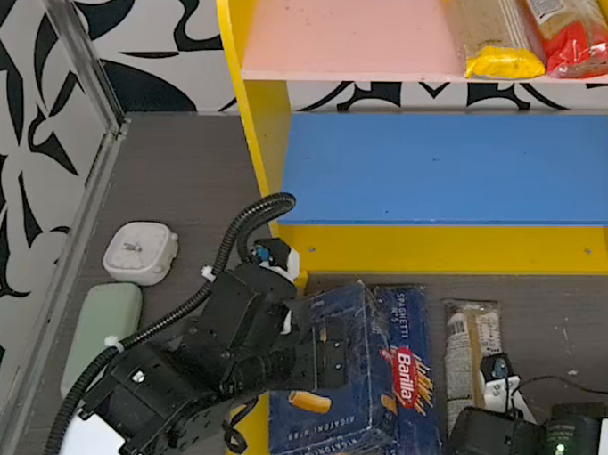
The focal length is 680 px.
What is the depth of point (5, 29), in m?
0.95
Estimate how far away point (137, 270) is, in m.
0.98
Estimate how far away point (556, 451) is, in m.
0.57
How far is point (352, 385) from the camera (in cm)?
79.3
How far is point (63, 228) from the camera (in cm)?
111.9
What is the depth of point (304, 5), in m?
0.78
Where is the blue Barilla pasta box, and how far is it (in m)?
(336, 425), 0.770 m
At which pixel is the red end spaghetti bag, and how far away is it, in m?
(561, 2), 0.729 m
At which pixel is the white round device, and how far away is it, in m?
(137, 252), 1.001 m
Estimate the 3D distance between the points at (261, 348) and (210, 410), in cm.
6.6
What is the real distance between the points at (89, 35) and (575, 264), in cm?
88.1
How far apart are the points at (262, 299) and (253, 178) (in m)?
0.32
